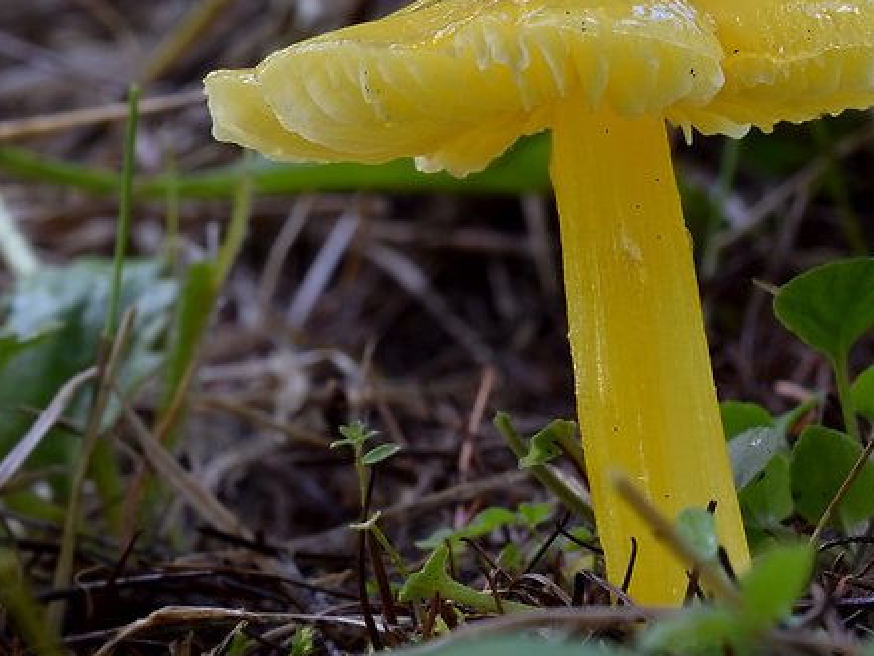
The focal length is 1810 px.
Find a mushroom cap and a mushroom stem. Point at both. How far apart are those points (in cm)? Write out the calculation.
Mushroom cap: at (581, 46), depth: about 13.8 cm
Mushroom stem: at (636, 342), depth: about 15.5 cm
Offset across the image: about 2.4 cm
Depth offset = 15.5 - 13.8 = 1.7 cm
Straight-line distance = sqrt(offset across the image^2 + depth offset^2) = sqrt(2.4^2 + 1.7^2) = 2.9 cm
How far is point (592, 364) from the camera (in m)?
0.16
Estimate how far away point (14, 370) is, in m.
0.20
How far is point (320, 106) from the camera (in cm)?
14.5
